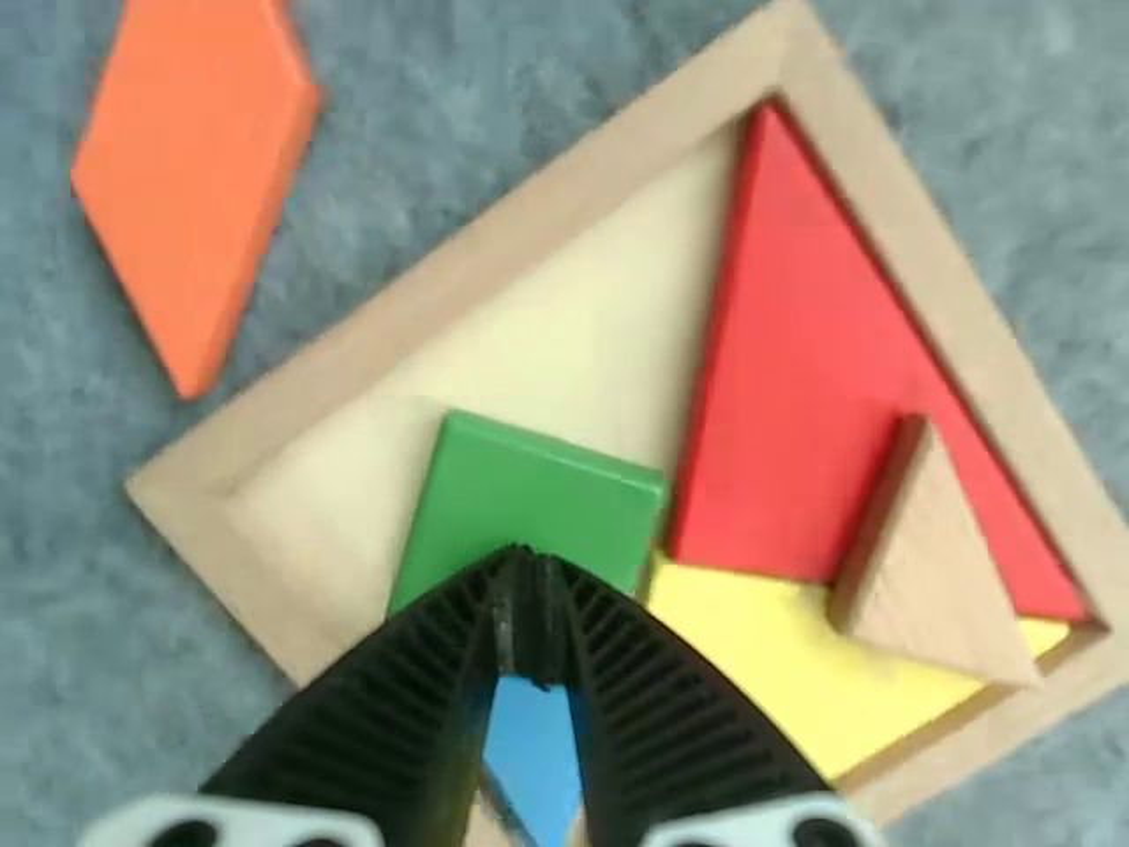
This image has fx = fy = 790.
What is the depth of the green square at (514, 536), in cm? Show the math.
Actual size ≈ 3.5 cm
Edges: (414, 508), (642, 573)
Size in pixels = sqrt((642 - 414)^2 + (573 - 508)^2) = 237 px
Depth = focal length * actual size / size in pixels = 790 * 3.5 / 237 = 11.7 cm
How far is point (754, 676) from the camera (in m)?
0.12
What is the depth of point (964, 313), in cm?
11.2
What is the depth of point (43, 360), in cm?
11.6
